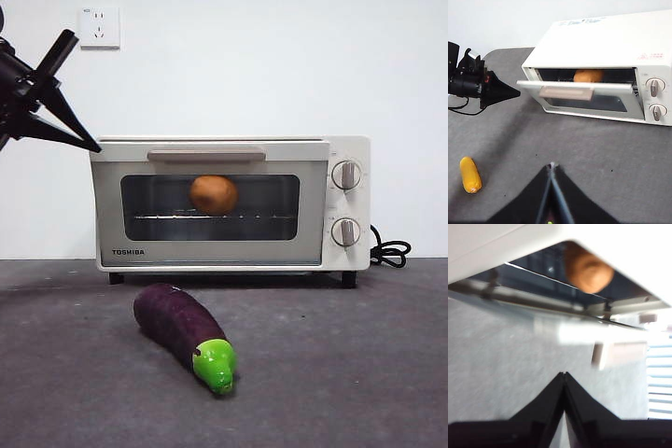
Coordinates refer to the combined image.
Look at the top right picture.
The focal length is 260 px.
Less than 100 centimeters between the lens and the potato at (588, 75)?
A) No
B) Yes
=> B) Yes
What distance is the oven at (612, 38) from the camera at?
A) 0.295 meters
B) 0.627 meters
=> B) 0.627 meters
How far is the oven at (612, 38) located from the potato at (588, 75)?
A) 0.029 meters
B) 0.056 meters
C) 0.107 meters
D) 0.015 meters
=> C) 0.107 meters
